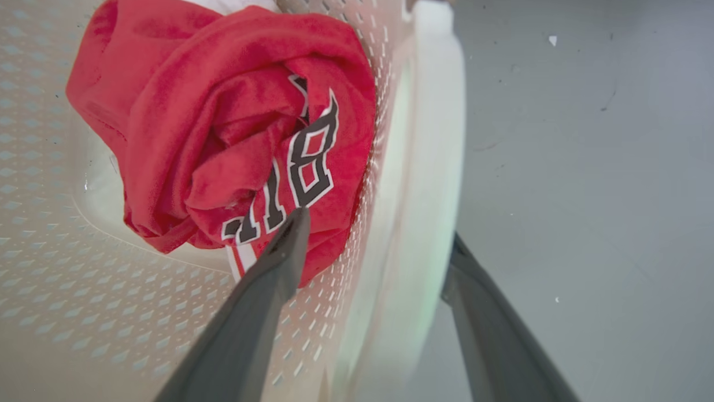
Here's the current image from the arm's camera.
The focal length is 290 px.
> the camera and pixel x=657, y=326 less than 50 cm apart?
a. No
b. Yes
b
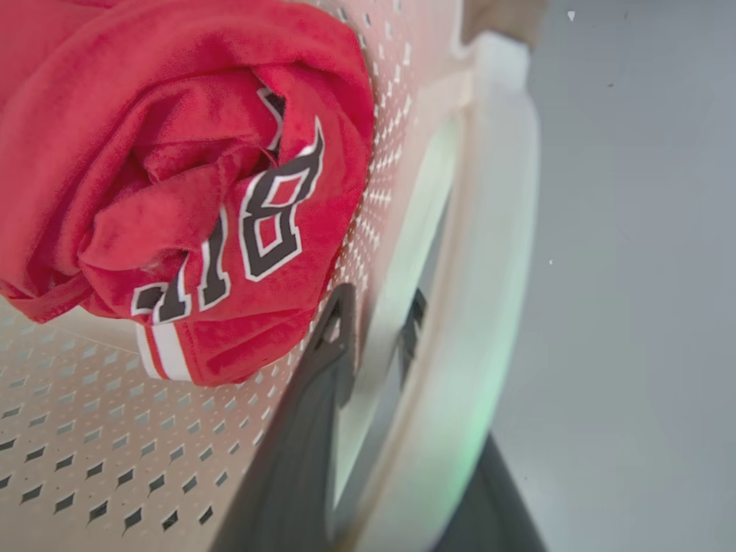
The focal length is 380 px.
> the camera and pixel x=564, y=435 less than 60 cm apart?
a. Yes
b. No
a
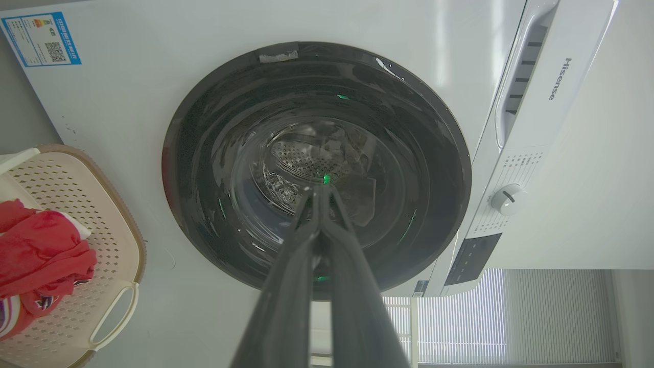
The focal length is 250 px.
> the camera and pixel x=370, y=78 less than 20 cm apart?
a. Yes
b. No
b
